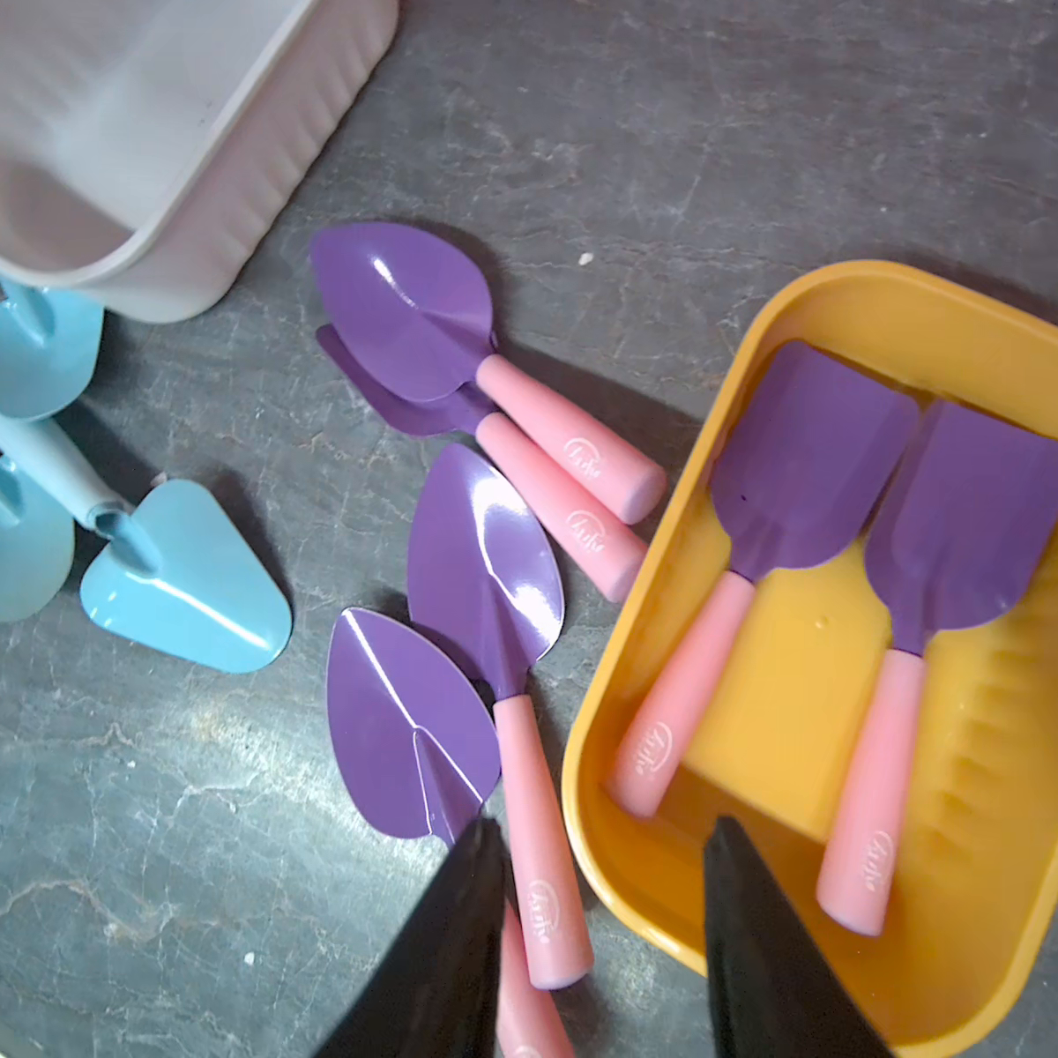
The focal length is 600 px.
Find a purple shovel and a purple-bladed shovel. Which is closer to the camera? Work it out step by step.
Purple shovel: pixel (404, 292), depth ≈ 29.8 cm
Purple-bladed shovel: pixel (986, 479), depth ≈ 24.7 cm
Comparison: 24.7 < 29.8
Closer: purple-bladed shovel
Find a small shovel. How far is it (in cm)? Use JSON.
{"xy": [486, 597], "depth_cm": 28.4}
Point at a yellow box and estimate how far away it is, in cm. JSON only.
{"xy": [1032, 681], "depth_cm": 23.5}
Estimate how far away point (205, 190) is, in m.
0.262
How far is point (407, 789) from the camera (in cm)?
27.3
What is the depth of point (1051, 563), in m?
0.251
